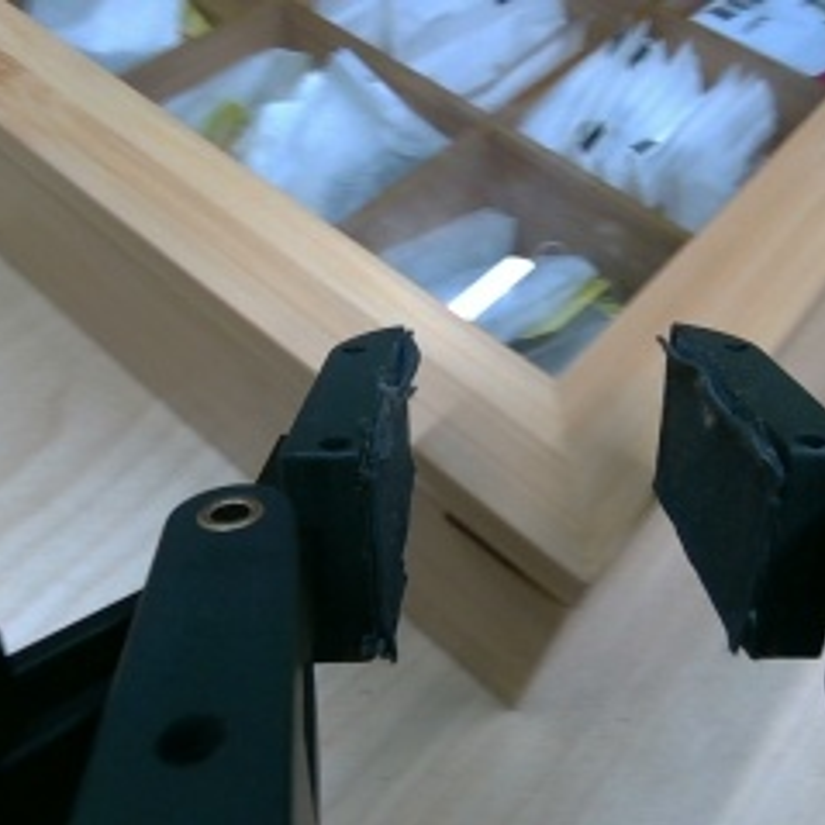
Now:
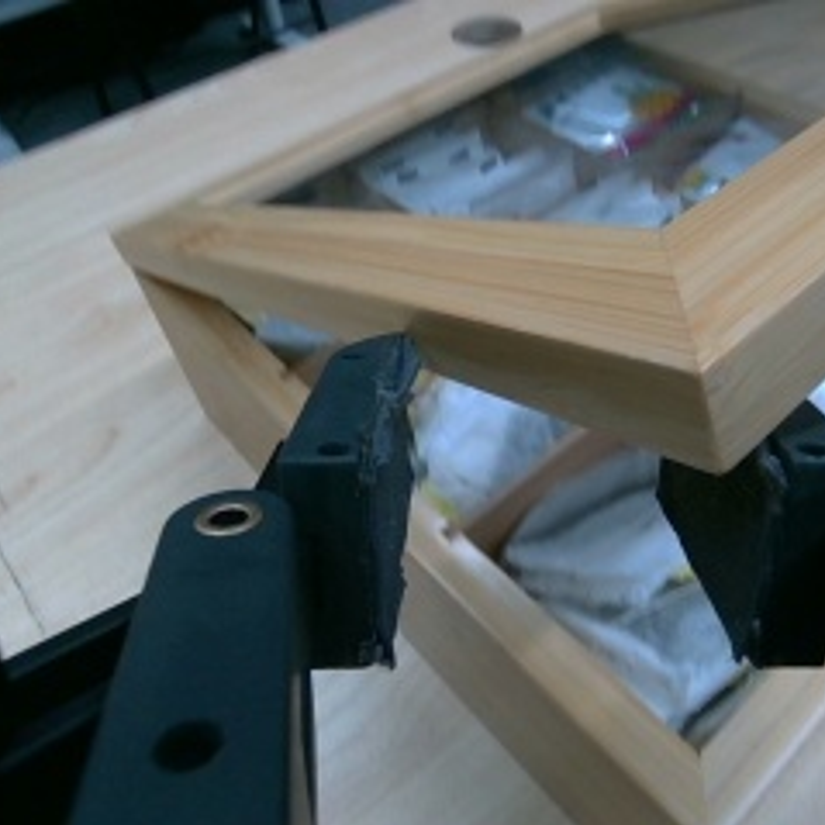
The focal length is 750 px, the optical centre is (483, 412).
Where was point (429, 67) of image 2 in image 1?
out of view
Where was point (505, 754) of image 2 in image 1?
hidden
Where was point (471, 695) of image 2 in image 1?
hidden
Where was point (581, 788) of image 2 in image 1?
[427, 579]
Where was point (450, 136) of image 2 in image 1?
out of view
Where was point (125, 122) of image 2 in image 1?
out of view
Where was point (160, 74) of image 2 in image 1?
out of view
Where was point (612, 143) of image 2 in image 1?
out of view
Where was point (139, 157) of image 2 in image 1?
out of view
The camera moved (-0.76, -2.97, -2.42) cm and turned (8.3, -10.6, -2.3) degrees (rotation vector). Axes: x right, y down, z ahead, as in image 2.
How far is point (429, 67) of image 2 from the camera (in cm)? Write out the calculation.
In image 1: out of view, so can't triangulate
Depth by eye ≈ 48.1 cm
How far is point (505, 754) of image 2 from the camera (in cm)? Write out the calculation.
In image 1: hidden, so can't triangulate
Depth by eye ≈ 20.7 cm
